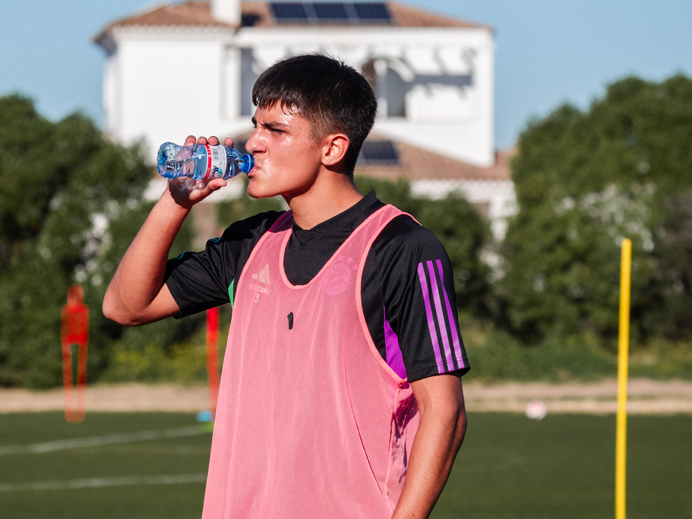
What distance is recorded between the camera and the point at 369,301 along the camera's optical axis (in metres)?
2.74

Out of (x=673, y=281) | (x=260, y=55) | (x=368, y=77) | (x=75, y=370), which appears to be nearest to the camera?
(x=368, y=77)

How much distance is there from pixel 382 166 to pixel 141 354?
1563cm

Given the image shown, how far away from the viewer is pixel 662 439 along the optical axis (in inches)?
698

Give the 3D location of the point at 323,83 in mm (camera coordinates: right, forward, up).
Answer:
(-60, 2965, 476)

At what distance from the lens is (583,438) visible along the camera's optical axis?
17878 millimetres

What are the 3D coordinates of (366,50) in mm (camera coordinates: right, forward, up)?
(853, 46879, 8886)

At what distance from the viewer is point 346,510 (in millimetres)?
2742

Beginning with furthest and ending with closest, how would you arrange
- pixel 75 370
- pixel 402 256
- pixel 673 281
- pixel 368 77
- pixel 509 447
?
pixel 673 281, pixel 75 370, pixel 509 447, pixel 368 77, pixel 402 256

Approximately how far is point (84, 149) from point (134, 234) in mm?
4204

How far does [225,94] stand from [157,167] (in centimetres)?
4233

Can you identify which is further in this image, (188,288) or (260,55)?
(260,55)

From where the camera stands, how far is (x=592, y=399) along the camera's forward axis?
2432cm

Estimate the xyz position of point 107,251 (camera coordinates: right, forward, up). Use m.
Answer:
(-5.78, 26.42, 0.21)

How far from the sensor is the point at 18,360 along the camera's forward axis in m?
25.7

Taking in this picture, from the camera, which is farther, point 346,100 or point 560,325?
point 560,325

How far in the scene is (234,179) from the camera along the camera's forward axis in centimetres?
3455

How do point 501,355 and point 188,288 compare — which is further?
point 501,355

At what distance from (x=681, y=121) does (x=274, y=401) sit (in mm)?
37017

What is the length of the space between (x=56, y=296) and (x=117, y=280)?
24.0m

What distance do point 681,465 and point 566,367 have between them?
12113mm

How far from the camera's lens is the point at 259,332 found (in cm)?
292

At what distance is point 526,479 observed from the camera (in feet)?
44.7
